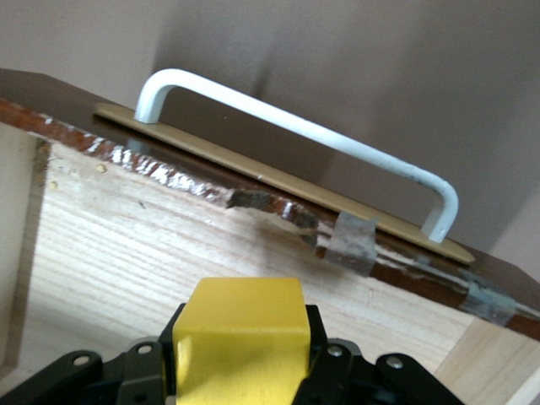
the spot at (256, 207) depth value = 14.4cm
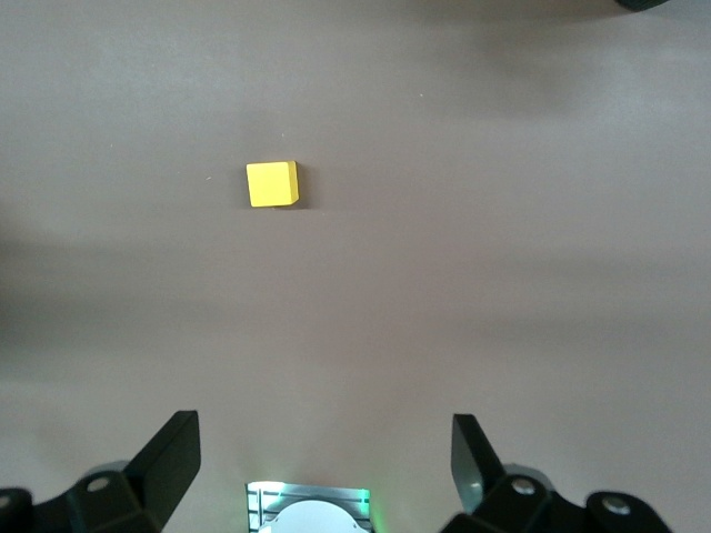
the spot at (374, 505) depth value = 68.6cm
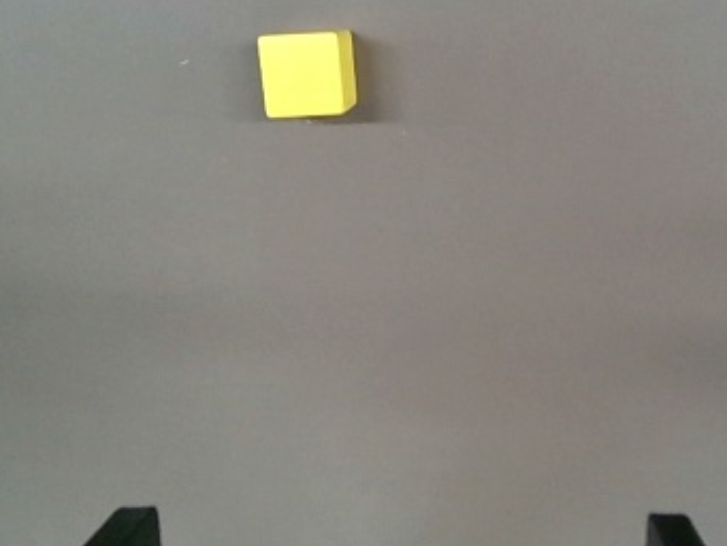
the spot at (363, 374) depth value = 61.9cm
